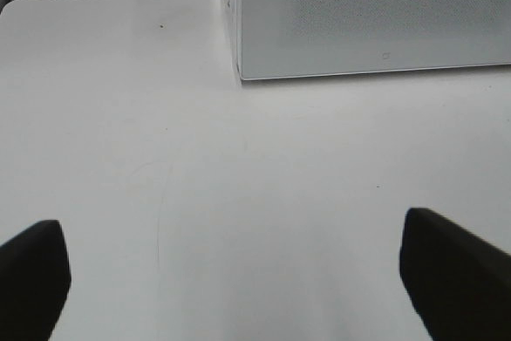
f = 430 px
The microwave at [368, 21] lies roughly 43.6 cm from the fingertips.
